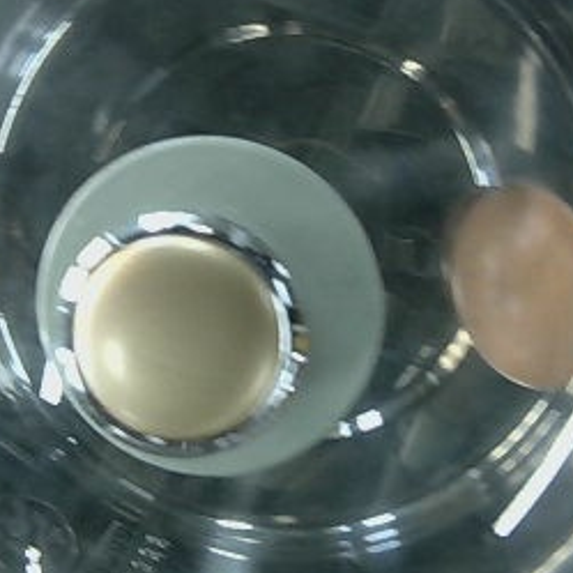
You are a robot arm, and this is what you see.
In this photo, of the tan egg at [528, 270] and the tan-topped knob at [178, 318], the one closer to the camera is the tan-topped knob.
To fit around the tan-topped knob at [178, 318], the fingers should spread 38mm.
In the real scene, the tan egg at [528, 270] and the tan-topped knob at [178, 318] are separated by 132mm, point to point.
